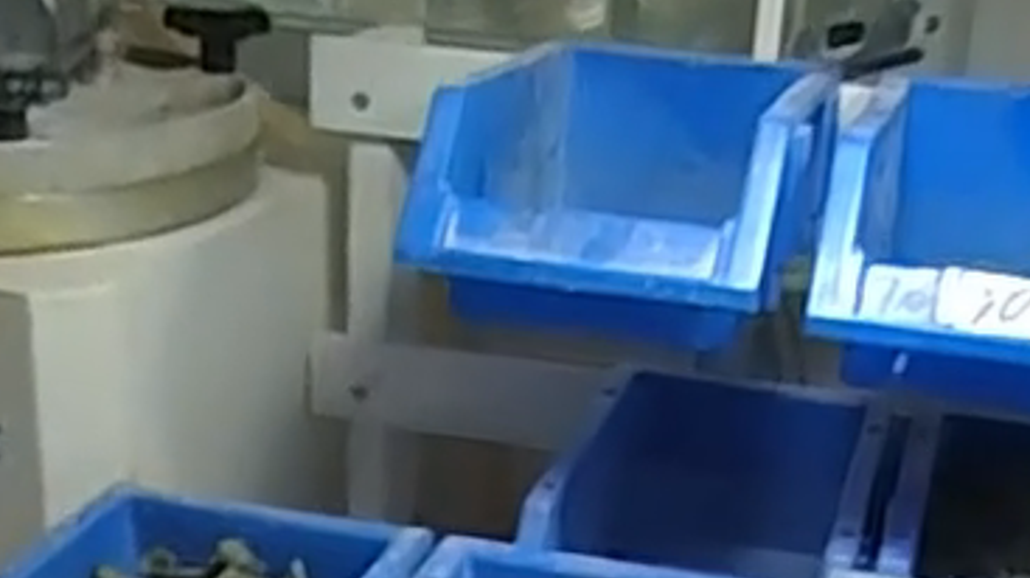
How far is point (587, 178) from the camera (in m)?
0.585
